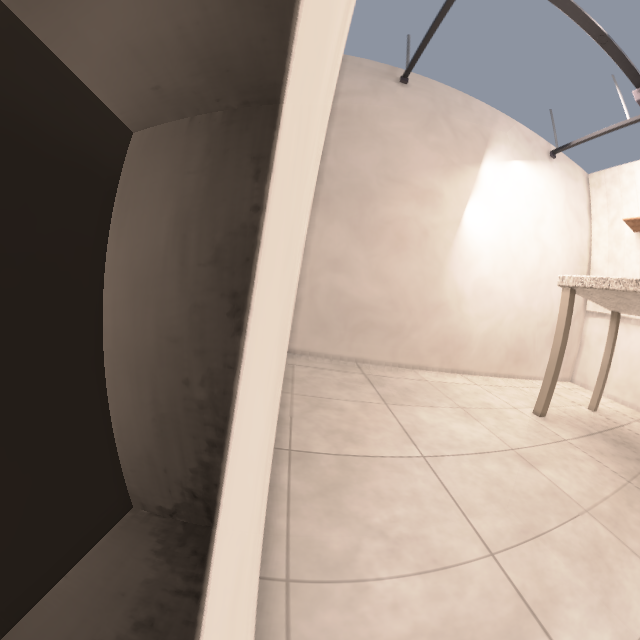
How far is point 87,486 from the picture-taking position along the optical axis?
67mm

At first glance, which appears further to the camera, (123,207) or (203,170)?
(203,170)

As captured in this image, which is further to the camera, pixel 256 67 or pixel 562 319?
pixel 562 319

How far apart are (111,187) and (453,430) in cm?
127.2

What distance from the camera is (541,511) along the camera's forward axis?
18.84 inches

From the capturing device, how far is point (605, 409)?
1.328 metres

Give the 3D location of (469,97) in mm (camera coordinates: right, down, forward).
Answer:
(1407, -2094, 1733)

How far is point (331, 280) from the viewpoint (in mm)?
1880

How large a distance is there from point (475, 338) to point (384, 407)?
4.264ft

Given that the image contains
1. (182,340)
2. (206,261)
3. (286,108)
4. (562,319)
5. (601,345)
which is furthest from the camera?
(601,345)

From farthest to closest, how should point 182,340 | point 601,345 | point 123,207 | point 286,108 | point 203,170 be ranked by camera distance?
point 601,345 → point 182,340 → point 203,170 → point 123,207 → point 286,108

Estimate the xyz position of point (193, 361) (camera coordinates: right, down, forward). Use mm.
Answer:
(-99, 33, 200)

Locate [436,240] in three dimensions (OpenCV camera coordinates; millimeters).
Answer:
(876, -598, 1897)

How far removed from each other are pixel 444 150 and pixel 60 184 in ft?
8.074

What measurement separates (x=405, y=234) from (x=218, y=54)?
195.4 centimetres

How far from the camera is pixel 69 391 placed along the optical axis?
6.4 cm

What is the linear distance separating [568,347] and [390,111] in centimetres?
296.0

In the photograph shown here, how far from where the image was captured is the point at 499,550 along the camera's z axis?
0.379m

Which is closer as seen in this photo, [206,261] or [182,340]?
[182,340]

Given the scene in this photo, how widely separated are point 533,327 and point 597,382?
874 millimetres

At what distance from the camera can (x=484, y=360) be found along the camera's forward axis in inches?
81.40

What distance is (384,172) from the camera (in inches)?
70.84

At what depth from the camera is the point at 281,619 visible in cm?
24.4
